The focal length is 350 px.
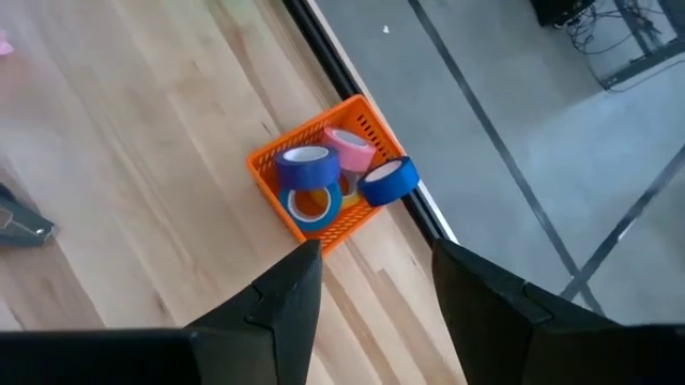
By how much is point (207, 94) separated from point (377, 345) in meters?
0.33

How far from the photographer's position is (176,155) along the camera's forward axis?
1.107 feet

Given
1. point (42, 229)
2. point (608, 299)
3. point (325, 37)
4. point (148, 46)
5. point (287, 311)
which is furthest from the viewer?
point (608, 299)

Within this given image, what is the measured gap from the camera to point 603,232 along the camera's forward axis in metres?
1.99

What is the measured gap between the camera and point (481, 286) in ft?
0.24

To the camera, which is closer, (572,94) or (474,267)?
(474,267)

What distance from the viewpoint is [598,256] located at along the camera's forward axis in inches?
75.59

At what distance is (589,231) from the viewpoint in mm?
1940

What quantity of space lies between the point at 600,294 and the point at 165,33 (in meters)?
2.26

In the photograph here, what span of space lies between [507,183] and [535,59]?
95.1 centimetres

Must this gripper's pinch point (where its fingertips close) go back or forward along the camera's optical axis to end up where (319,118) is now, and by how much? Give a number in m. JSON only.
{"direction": "forward", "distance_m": 0.242}

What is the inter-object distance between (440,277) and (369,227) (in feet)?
1.02

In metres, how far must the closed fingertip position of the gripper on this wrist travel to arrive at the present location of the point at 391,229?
0.31

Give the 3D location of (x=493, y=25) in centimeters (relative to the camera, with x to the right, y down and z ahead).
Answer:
(86.8, -101.1, 206.4)

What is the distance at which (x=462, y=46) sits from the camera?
1.90m

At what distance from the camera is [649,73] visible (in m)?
2.48

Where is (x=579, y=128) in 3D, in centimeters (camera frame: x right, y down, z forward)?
(144.8, -40.6, 216.1)

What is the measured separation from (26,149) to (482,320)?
0.38 metres

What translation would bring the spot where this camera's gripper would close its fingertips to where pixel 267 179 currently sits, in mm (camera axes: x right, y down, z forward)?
(-93, -33, 241)

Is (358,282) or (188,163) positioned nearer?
(188,163)

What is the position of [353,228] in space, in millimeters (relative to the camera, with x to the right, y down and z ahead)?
(4, 34, 334)

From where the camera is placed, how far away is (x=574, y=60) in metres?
2.34

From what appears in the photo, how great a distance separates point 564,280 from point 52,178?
204.2cm

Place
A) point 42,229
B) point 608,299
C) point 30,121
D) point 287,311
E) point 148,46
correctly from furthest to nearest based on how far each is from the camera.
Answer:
point 608,299 → point 148,46 → point 30,121 → point 42,229 → point 287,311

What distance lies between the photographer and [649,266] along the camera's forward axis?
2.09 m

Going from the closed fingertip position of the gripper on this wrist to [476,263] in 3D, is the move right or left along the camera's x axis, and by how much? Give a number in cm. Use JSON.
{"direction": "right", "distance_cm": 2.1}

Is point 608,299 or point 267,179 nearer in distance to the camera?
point 267,179
